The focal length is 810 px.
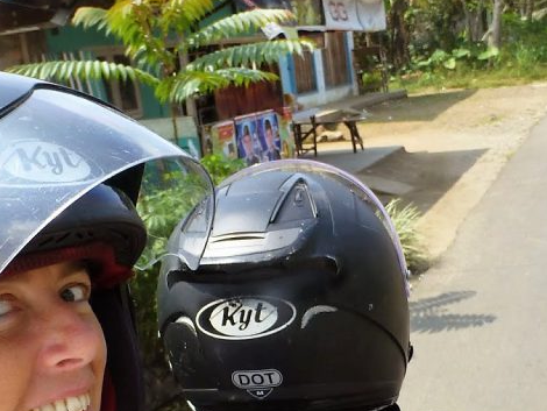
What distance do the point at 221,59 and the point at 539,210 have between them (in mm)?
4350

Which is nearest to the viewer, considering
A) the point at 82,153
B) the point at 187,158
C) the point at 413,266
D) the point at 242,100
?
the point at 82,153

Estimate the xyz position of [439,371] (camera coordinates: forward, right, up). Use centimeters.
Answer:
(472, 98, -98)

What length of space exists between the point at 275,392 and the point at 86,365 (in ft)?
1.56

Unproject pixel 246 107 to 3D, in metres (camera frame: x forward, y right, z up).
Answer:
(12.70, -0.43, 1.50)

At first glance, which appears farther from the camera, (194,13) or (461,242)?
(461,242)

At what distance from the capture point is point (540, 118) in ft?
55.4

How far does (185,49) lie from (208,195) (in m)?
4.58

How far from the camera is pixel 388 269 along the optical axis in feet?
5.51

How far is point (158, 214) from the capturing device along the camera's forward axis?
3.39 meters

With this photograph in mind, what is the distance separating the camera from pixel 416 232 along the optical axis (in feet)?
26.4

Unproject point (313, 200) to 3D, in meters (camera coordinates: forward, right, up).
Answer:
(1.63, 0.08, 0.01)

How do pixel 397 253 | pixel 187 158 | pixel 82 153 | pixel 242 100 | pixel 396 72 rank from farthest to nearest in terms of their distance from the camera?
1. pixel 396 72
2. pixel 242 100
3. pixel 397 253
4. pixel 187 158
5. pixel 82 153

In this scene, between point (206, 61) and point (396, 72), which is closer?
point (206, 61)

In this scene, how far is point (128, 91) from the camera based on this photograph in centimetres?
978

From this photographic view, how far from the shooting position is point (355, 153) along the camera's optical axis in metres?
13.9

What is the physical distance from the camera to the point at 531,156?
39.8 ft

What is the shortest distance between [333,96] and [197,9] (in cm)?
1768

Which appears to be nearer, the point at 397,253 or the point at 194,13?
the point at 397,253

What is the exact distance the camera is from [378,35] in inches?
1071

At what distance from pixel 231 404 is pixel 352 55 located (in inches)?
948

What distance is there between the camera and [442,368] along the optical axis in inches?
188

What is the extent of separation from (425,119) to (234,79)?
548 inches
